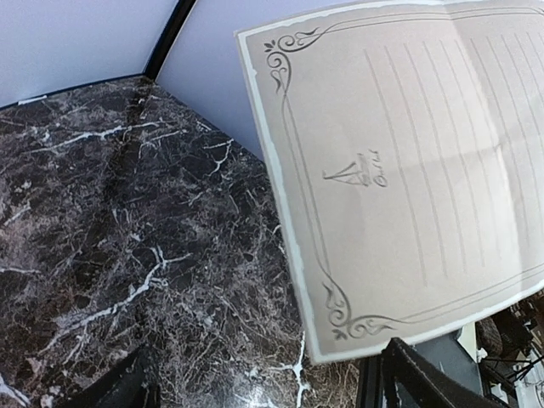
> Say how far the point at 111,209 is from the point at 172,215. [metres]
~0.089 m
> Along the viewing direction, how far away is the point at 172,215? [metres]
~0.403 m
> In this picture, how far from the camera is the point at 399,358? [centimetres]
~7.9 cm
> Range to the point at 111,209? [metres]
~0.347 m
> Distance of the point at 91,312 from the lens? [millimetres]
~246 mm
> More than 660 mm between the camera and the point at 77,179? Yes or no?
no
